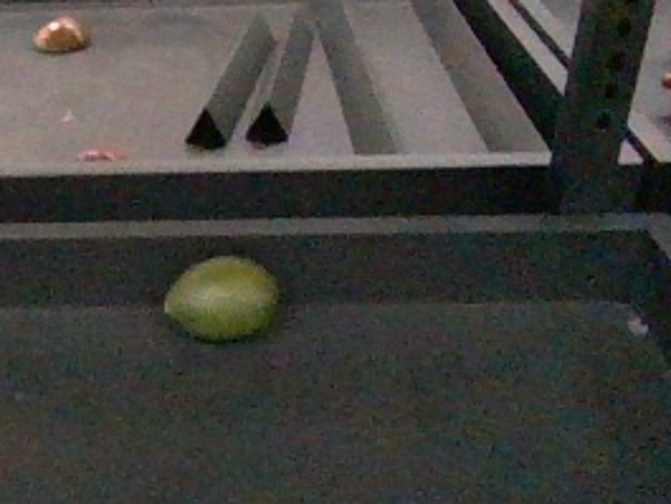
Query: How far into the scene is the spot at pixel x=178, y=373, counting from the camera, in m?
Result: 0.783 m
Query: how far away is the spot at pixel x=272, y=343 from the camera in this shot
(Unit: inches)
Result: 32.6 in
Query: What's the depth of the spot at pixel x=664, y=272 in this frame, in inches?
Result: 34.3 in
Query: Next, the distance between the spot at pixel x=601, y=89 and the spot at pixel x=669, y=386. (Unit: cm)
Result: 24.9 cm
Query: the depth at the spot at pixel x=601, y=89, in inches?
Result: 35.0 in
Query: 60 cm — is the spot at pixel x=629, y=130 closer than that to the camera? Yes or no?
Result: no
